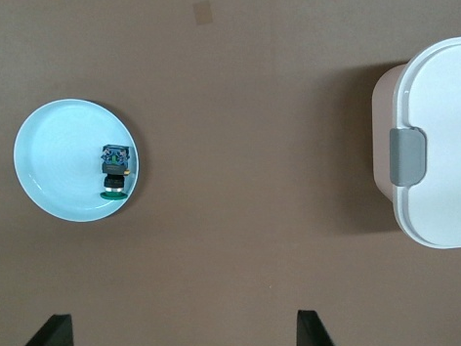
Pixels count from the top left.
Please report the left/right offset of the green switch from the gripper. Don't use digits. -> Twelve centimetres left.
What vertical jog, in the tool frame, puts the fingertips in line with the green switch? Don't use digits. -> Three centimetres up.
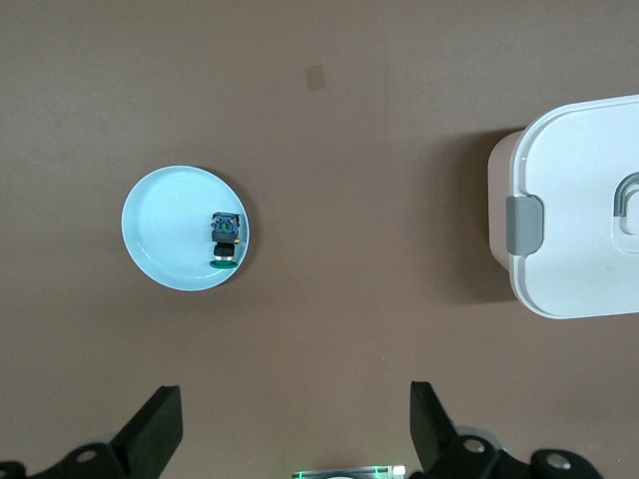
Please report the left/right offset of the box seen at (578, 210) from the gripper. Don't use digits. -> Twenty-eight centimetres right.
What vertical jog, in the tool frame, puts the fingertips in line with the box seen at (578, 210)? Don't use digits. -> Eight centimetres up.
